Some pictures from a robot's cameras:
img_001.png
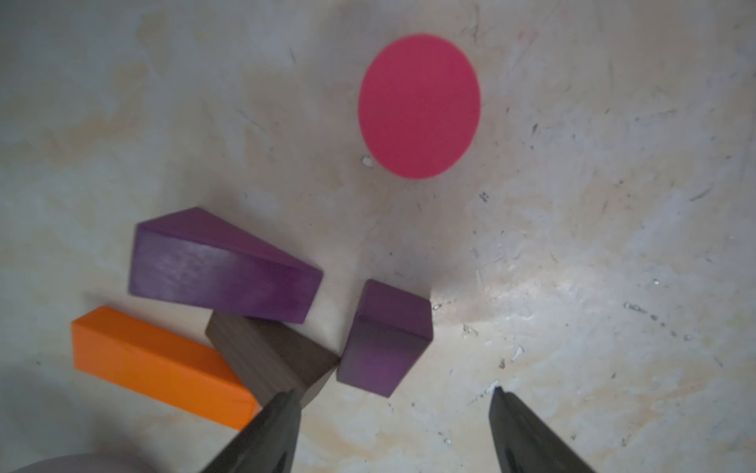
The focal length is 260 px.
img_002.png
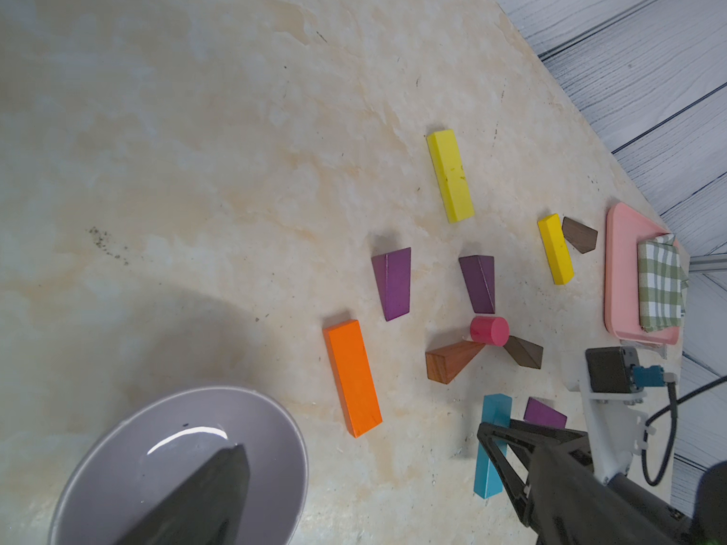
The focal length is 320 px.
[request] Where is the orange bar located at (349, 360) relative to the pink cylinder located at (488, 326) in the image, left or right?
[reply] Left.
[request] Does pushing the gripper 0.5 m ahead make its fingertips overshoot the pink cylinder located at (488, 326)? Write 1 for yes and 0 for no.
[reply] 1
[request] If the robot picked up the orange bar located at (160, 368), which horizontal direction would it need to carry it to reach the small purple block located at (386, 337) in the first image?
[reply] Right.
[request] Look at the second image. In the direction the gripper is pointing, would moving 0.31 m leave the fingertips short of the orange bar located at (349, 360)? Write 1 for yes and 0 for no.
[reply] 0
